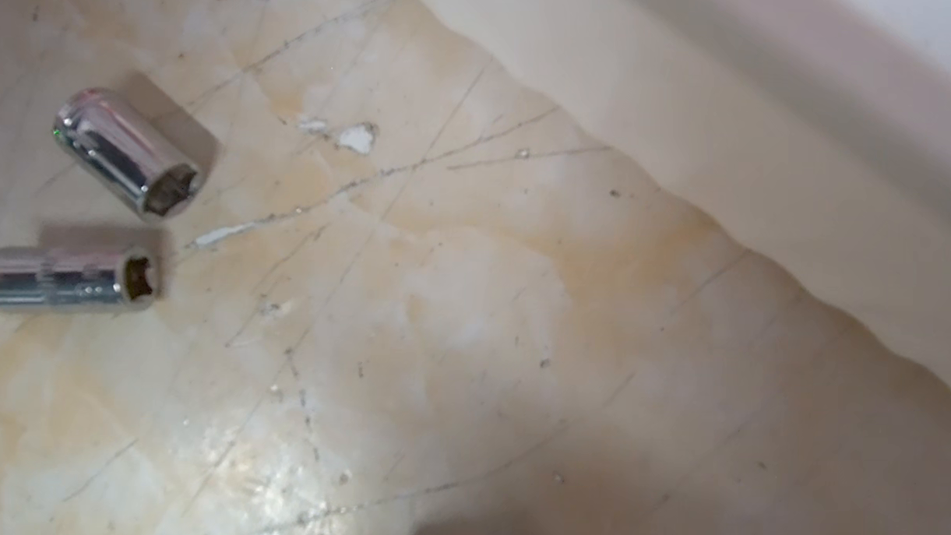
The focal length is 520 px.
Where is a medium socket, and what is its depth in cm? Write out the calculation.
Position in the image: (103, 131)
Endpoints: (101, 181), (152, 125)
Span in the image = sqrt((152 - 101)^2 + (181 - 125)^2) = 76 px
Actual span ≈ 1.3 cm
Distance = focal length * actual span / span in the image = 520 * 1.3 / 76 = 8.9 cm
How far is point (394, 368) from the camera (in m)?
0.103
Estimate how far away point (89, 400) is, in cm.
10.4
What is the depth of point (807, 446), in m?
0.101
